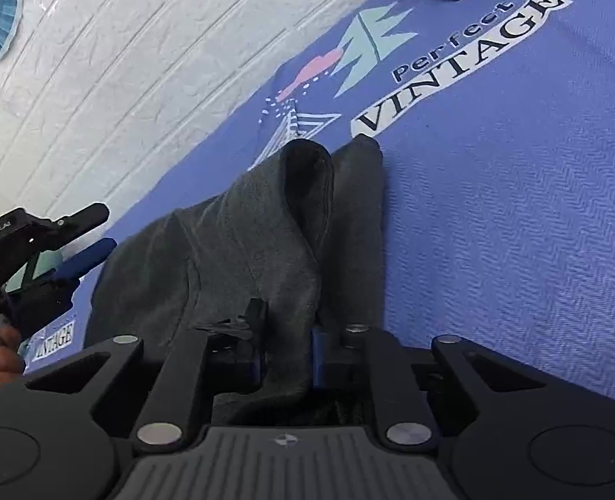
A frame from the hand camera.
- depth from camera for the point at (111, 464)
(in cm)
- 4.9 centimeters
- Tell me by how much the point at (28, 16) is farther from the camera than the point at (503, 317). (in cm)
- 37.3 centimeters
- I need to know: is the point at (53, 188) nearer the camera than the point at (229, 160) is? Reply YES or NO.
- NO
- Which is more close to camera, the point at (565, 119) or the point at (122, 53)?
- The point at (565, 119)
